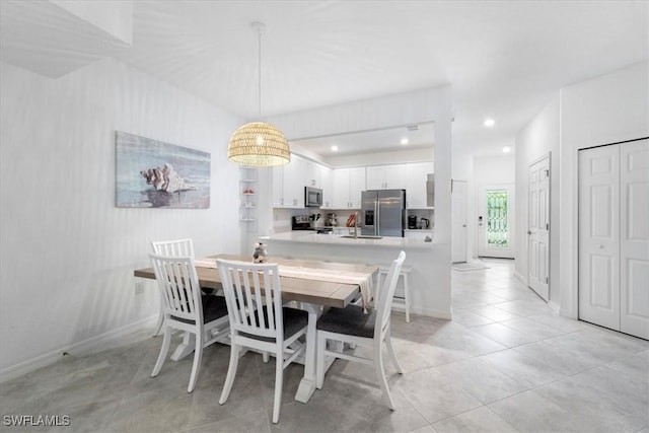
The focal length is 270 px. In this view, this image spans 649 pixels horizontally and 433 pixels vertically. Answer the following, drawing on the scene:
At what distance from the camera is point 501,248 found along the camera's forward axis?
7281mm

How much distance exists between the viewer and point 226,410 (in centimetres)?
173

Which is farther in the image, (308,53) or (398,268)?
(308,53)

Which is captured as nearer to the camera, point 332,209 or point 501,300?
point 501,300

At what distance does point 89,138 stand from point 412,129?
12.3ft

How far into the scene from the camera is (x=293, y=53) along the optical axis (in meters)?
2.59

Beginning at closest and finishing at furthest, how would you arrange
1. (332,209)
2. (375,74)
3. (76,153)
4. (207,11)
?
(207,11) < (76,153) < (375,74) < (332,209)

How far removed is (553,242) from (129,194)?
5.16 metres

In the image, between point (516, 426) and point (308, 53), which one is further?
point (308, 53)

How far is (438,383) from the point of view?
1.99m

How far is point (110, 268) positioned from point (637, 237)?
523cm

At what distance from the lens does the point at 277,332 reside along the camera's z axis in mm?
1725

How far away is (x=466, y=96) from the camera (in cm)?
357

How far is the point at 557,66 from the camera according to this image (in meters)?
2.84

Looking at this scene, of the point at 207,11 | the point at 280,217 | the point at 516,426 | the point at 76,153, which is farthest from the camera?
the point at 280,217

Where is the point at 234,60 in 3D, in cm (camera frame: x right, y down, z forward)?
(-89, -155, 271)

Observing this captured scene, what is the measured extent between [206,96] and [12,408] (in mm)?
3363

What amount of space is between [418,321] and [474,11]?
2933mm

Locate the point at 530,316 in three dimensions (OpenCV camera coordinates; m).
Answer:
(2.46, 1.20, 3.27)

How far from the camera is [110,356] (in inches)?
92.7

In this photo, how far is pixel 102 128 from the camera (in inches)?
103

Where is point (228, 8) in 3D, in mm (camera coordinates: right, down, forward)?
(-709, -1539, 2027)

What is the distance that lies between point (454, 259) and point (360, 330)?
5.62m
